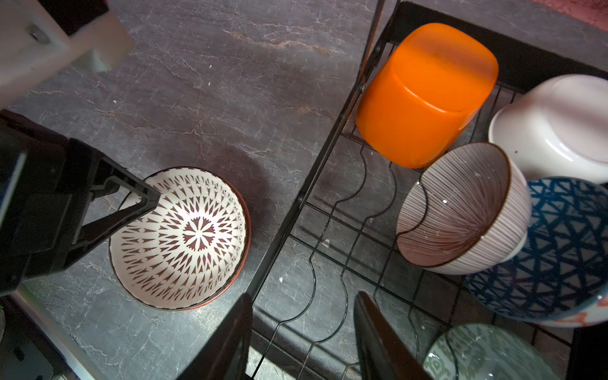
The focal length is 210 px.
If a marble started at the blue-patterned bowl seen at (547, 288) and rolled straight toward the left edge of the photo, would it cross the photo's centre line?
yes

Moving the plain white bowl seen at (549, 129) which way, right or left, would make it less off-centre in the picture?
left

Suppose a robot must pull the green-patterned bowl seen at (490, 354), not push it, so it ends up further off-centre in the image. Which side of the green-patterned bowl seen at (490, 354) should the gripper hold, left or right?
right

